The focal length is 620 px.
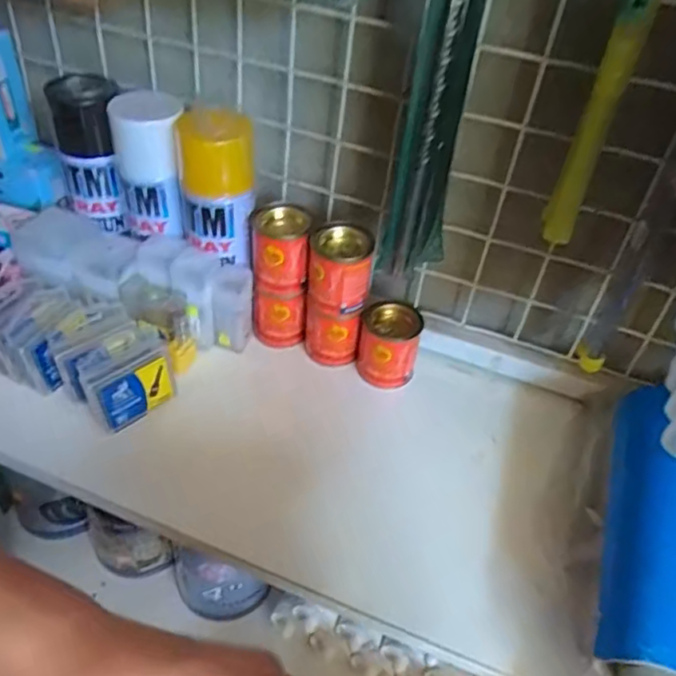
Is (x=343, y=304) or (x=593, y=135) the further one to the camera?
(x=343, y=304)

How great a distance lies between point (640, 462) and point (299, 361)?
31.6cm

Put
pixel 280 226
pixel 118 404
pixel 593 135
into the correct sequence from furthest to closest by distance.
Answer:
pixel 280 226 → pixel 118 404 → pixel 593 135

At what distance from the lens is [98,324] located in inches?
21.36

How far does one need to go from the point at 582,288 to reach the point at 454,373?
145 mm

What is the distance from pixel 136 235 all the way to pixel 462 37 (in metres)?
0.340

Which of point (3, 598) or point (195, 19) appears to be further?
point (195, 19)

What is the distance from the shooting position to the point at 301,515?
59.9cm

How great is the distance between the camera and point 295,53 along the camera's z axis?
559 millimetres

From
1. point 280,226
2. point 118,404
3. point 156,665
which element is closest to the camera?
point 156,665

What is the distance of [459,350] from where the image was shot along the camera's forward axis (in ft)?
2.024

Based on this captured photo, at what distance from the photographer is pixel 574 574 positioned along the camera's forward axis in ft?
1.493

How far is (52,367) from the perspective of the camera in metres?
0.537

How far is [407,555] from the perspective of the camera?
59.0cm

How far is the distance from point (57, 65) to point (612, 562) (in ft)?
2.300

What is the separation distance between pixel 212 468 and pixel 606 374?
38.1cm

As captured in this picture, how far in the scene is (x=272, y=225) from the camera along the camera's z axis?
0.564 metres

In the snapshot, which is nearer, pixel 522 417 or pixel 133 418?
pixel 133 418

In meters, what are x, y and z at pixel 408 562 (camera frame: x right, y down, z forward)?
(0.068, 0.216, 0.589)

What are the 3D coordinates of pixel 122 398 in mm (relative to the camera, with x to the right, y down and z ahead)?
(-178, 50, 509)

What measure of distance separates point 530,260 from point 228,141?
0.292 meters

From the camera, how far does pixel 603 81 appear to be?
1.318 feet

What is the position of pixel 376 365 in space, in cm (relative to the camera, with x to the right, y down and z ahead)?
(3.6, 2.6, 57.5)
